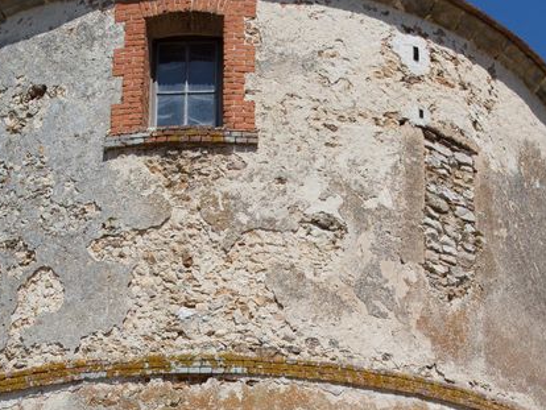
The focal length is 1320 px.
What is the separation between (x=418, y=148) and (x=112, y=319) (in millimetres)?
2947

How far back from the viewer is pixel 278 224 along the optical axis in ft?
33.4

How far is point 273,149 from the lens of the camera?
10.5m

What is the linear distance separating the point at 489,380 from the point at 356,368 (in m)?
1.31

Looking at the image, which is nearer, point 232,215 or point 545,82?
point 232,215

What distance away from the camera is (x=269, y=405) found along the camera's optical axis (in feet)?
31.4

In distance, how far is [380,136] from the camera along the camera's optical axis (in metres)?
10.8

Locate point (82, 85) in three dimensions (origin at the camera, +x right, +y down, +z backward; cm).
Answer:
(-157, -99, -1085)

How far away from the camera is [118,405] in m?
9.61

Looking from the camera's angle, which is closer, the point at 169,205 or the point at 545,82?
the point at 169,205

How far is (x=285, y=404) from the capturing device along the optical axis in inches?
378

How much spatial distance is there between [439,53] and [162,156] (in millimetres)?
2709

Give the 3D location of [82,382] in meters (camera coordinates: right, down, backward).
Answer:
(-1.41, 1.32, -9.74)

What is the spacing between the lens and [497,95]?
11.8 metres

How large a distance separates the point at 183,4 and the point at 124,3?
520 millimetres

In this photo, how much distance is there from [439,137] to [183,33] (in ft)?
7.59

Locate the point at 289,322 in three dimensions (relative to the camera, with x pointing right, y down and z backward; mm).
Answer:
(123, 879, -9888)

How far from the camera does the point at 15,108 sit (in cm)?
1104

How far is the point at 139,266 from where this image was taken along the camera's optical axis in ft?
32.9

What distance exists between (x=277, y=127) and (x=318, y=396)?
2.22 metres
